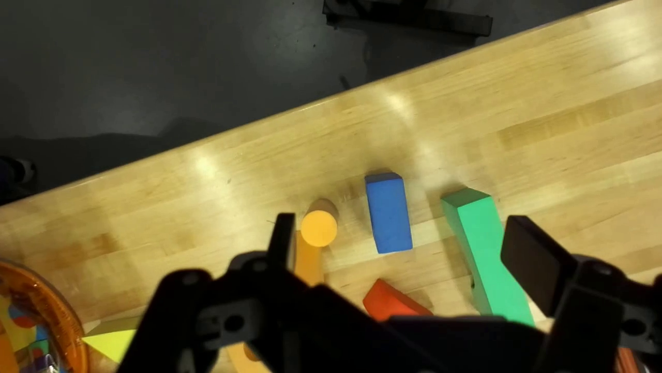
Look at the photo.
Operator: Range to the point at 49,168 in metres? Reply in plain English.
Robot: The point at 49,168 is at a depth of 1.55 m.
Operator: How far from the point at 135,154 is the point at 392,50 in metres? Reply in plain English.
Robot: The point at 135,154 lies at a distance from the point at 392,50 of about 1.10 m.
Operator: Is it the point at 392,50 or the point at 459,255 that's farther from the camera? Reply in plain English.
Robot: Of the pair the point at 392,50 and the point at 459,255, the one farther out is the point at 392,50.
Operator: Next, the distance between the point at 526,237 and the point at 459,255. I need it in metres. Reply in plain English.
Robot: A straight line from the point at 526,237 to the point at 459,255 would be 0.33 m long.
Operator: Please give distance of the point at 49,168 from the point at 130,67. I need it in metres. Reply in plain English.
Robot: The Euclidean distance from the point at 49,168 to the point at 130,67 measures 0.54 m.
